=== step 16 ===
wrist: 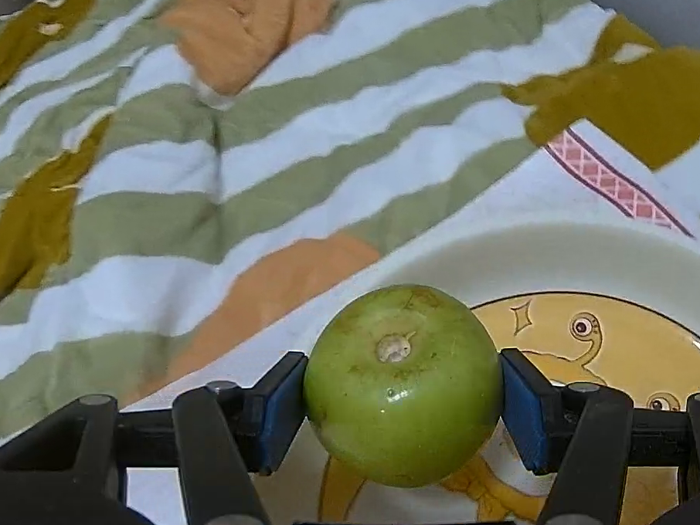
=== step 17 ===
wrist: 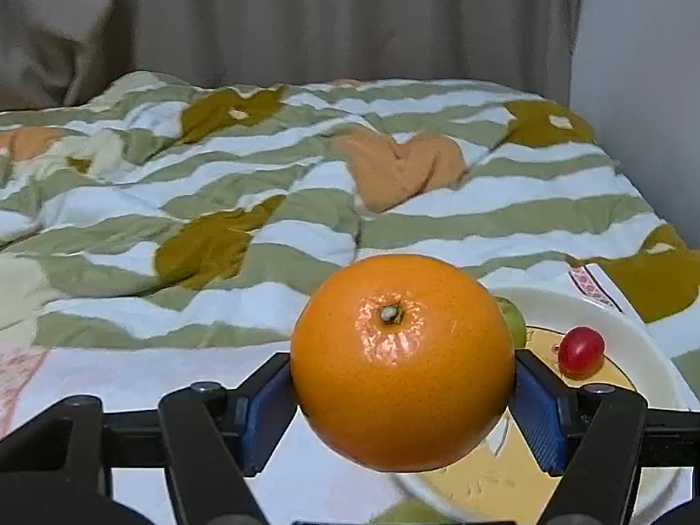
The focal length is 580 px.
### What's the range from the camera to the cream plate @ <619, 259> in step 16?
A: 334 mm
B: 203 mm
B: 203 mm

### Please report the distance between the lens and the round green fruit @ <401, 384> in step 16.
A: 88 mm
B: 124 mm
B: 124 mm

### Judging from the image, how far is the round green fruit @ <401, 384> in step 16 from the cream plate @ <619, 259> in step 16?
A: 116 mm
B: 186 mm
A: 116 mm

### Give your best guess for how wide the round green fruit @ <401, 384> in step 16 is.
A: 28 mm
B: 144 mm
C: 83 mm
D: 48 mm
D: 48 mm

